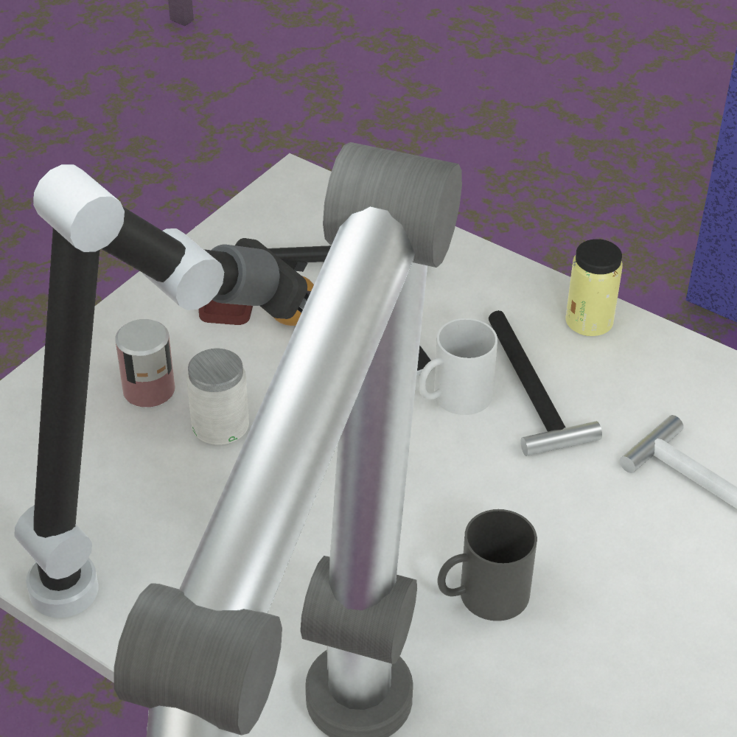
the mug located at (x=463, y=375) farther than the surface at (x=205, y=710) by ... 0.92 m.
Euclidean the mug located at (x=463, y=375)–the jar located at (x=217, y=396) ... 0.34 m.
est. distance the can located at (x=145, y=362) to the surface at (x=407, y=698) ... 0.62 m.
